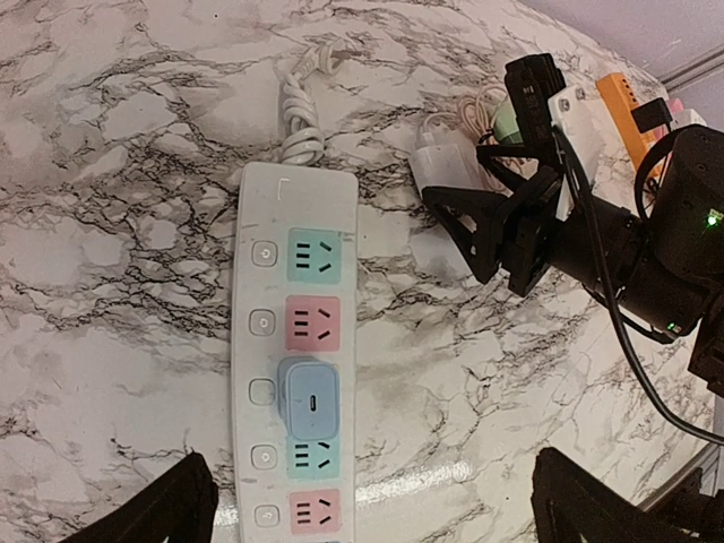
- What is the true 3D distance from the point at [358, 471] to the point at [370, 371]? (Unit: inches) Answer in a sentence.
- I'd say 3.0 in.
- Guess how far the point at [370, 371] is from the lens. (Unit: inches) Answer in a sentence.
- It's roughly 10.7 in from the lens.
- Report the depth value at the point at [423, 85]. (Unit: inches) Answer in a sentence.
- It's about 12.7 in away.
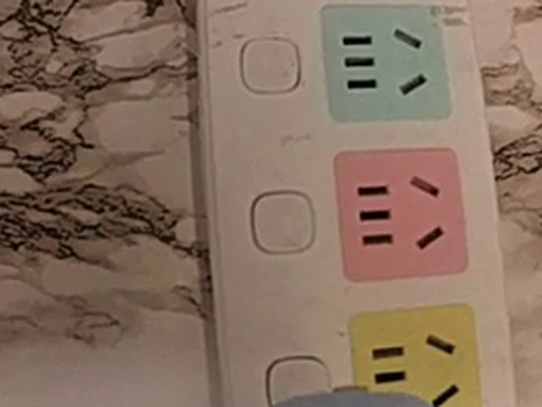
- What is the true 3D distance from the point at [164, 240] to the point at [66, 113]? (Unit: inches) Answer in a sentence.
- I'd say 1.9 in.
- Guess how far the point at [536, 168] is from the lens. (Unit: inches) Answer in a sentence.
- It's roughly 8.5 in from the lens.
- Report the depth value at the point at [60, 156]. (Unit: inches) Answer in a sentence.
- It's about 7.9 in away.
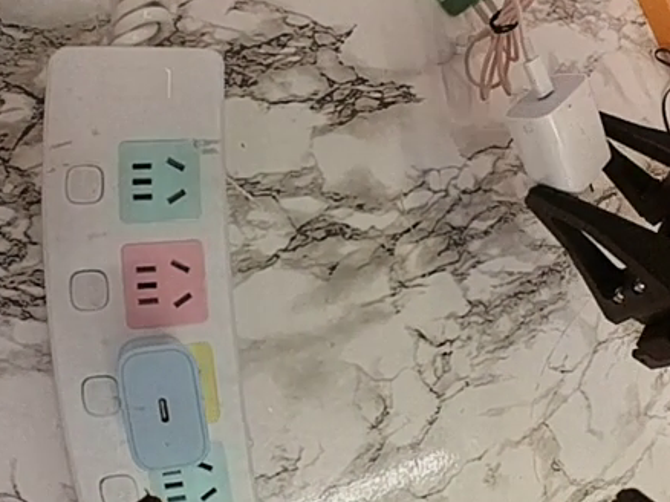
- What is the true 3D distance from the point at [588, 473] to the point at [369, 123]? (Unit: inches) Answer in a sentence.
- I'd say 11.7 in.
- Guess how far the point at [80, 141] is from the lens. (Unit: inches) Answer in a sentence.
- It's roughly 7.5 in from the lens.
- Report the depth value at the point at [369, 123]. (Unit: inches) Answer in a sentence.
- It's about 10.9 in away.
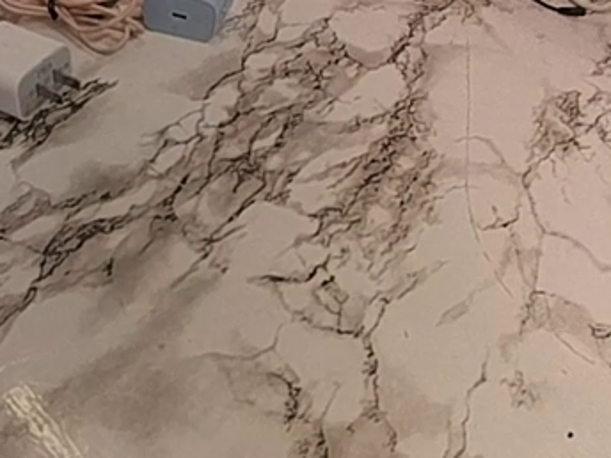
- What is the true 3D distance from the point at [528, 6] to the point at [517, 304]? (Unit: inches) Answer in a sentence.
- I'd say 12.7 in.
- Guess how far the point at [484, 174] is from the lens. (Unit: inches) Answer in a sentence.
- It's roughly 11.9 in from the lens.
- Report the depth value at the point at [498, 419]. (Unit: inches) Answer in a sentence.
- It's about 8.4 in away.
